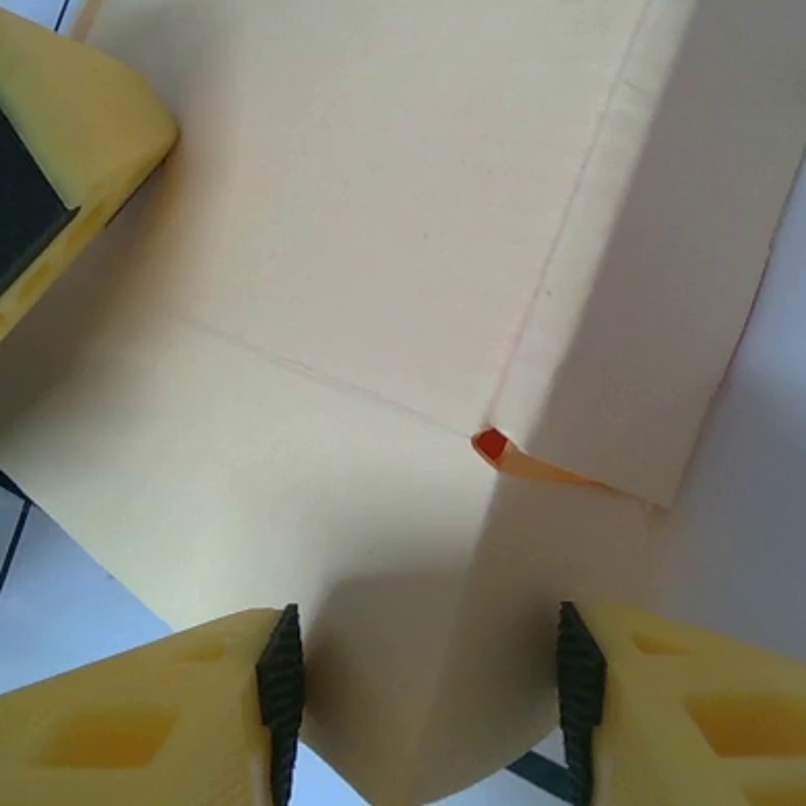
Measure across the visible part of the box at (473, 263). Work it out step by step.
Actual span ≈ 9.4 cm
Edge pixels: (176, 154), (730, 359)
Apparent span = sqrt((730 - 176)^2 + (359 - 154)^2) = 591 px
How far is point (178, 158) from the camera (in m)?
0.139
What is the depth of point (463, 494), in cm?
8.5
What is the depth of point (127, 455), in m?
0.126
